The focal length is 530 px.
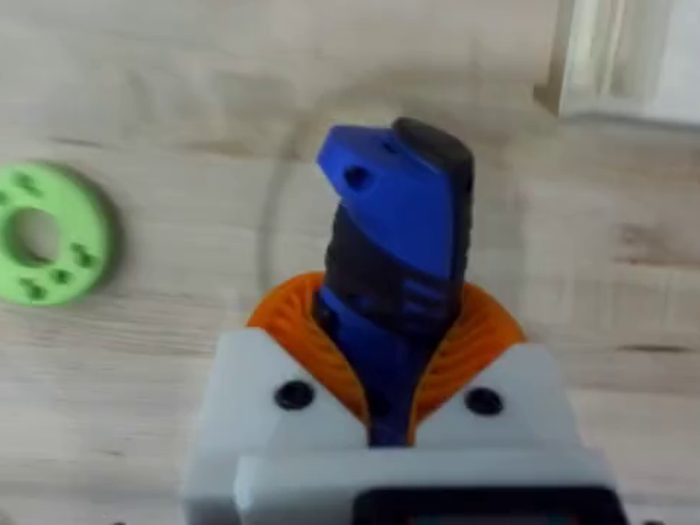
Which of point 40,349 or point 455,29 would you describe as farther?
point 40,349

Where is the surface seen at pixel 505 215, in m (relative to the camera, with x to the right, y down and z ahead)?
(0.104, -0.032, 0.354)

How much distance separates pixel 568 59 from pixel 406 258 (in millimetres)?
241

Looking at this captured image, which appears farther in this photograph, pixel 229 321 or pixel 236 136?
pixel 229 321

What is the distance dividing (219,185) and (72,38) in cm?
12.1

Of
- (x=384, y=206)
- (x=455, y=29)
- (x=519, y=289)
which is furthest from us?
(x=519, y=289)

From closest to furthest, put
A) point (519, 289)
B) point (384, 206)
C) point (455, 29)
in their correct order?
point (384, 206) < point (455, 29) < point (519, 289)

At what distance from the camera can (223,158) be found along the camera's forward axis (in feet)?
1.133

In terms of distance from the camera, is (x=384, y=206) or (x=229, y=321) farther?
(x=229, y=321)

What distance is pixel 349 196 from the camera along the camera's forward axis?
6.38 inches

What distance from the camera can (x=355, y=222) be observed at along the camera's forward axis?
164 millimetres

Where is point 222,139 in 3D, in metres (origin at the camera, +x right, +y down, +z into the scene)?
(-0.081, -0.079, 0.343)

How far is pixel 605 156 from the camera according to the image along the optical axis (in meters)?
0.345

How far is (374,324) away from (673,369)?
313 mm

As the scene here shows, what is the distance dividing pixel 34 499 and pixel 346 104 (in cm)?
35.4

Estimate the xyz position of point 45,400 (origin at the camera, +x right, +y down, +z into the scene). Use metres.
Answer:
(-0.209, 0.095, 0.380)

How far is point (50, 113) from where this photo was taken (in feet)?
1.112

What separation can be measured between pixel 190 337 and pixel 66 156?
140 millimetres

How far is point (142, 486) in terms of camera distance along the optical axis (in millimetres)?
392

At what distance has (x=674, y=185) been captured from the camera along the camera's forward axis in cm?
35.0

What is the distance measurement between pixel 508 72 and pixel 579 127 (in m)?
0.060

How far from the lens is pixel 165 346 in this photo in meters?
0.372

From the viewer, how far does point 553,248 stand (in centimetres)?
35.9
